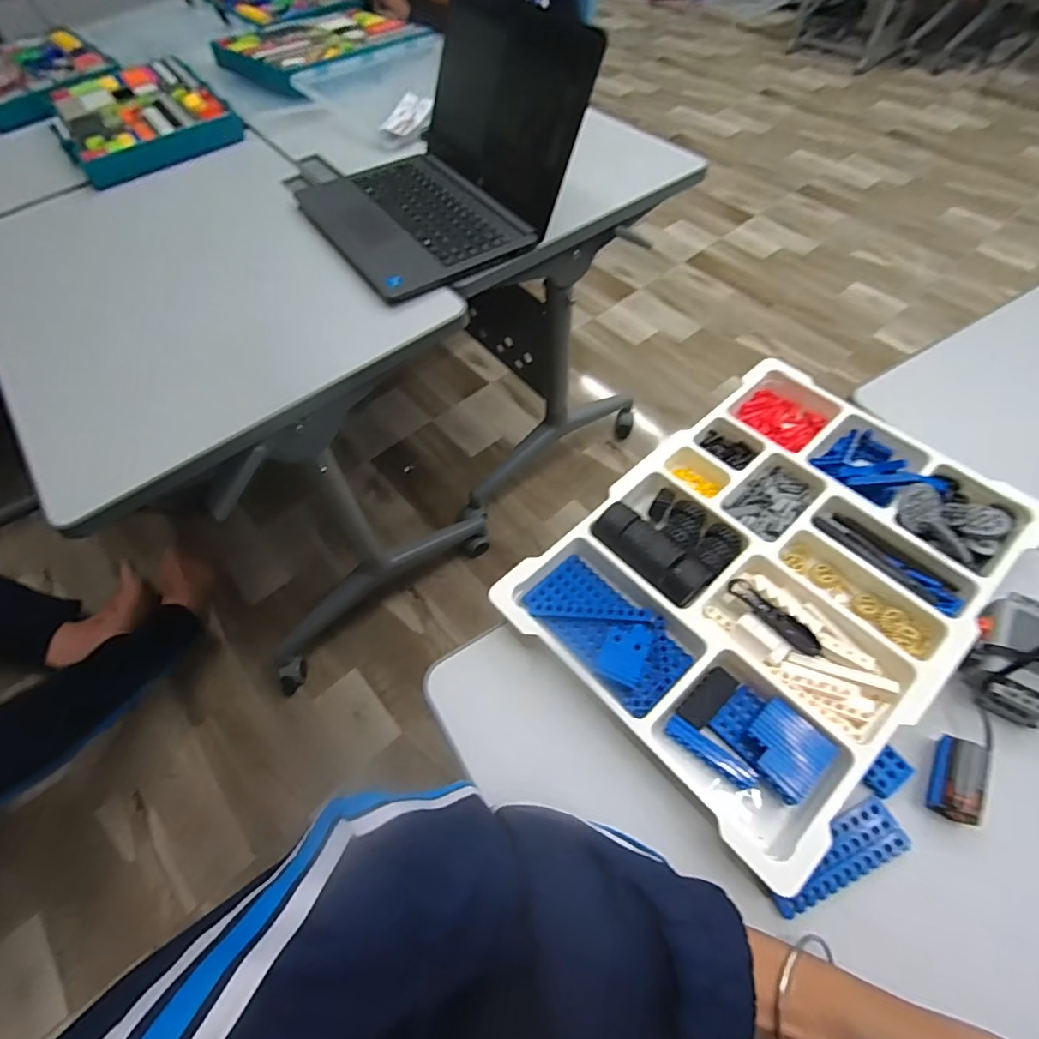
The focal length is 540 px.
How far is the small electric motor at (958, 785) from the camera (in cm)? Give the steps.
Endpoints: (968, 740), (951, 822)
Physical span ≈ 5.5 cm
Span in pixels = √((968 − 951)² + (822 − 740)²) = 84 px
Distance = focal length × physical span ÷ span in pixels = 540 × 5.5 ÷ 84 = 35.4 cm
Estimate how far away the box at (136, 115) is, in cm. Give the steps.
Endpoints: (64, 148), (216, 94)
Physical span ≈ 28.3 cm
Span in pixels = √((216 − 64)² + (148 − 94)²) = 161 px
Distance = focal length × physical span ÷ span in pixels = 540 × 28.3 ÷ 161 = 94.9 cm
